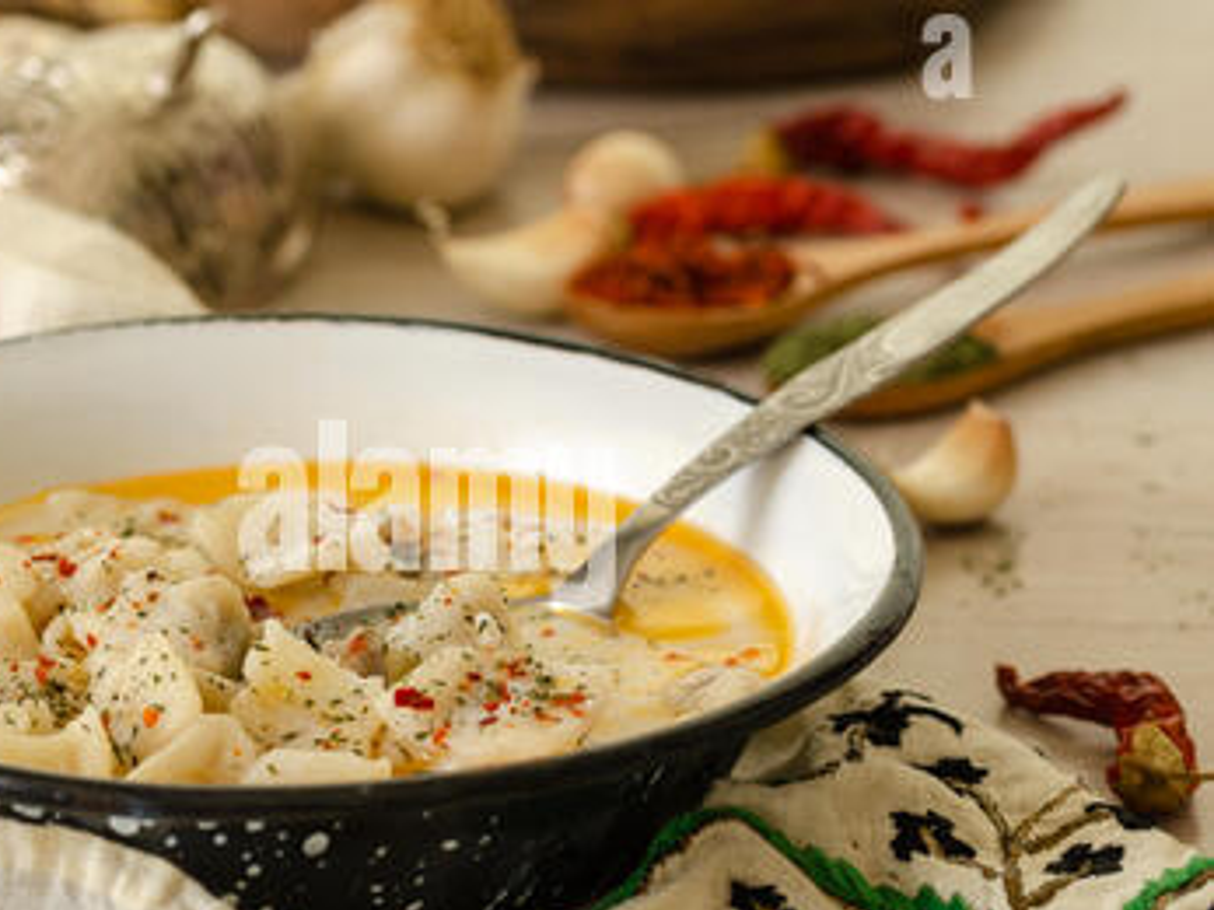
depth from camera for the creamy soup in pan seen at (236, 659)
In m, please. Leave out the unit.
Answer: 0.440
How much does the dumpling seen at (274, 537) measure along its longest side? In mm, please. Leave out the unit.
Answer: 23
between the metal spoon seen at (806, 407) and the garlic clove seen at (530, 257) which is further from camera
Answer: garlic clove
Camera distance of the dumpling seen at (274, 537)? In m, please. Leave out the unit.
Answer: 0.478
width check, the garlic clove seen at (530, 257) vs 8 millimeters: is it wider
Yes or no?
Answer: yes
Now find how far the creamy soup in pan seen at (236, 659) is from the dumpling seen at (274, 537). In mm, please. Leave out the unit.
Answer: 41
